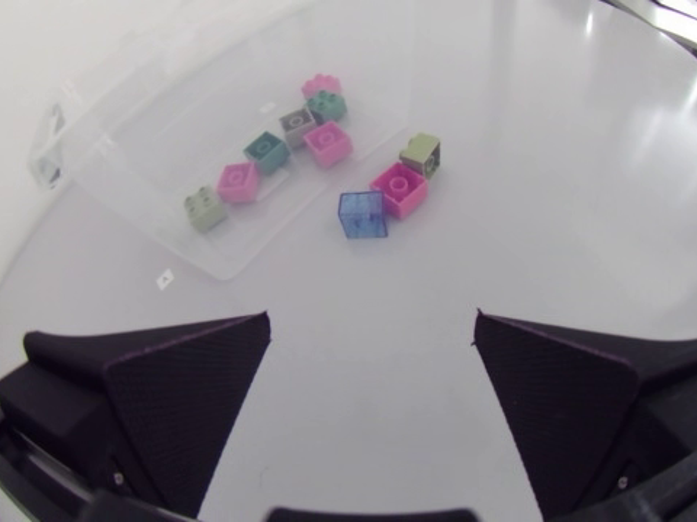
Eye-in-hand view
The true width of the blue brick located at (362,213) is 33 mm.
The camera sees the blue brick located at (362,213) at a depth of 226 mm.
